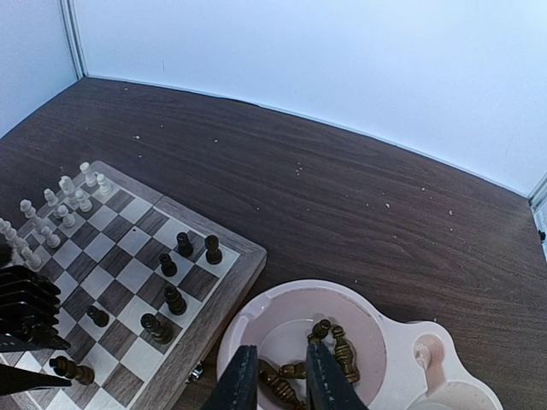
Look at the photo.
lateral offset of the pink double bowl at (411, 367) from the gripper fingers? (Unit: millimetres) For the fingers to line up with the pink double bowl at (411, 367), the hand should shift 110 millimetres right.
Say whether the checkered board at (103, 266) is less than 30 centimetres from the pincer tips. yes
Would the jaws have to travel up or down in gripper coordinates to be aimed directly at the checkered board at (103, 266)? In gripper coordinates, the vertical direction toward the checkered board at (103, 266) is down.
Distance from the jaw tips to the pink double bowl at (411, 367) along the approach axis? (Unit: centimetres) Counting only the direction the gripper points, the pink double bowl at (411, 367) is ahead of the jaw tips by 6.4 centimetres.
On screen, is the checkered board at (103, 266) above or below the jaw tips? The checkered board at (103, 266) appears above the jaw tips in the image.
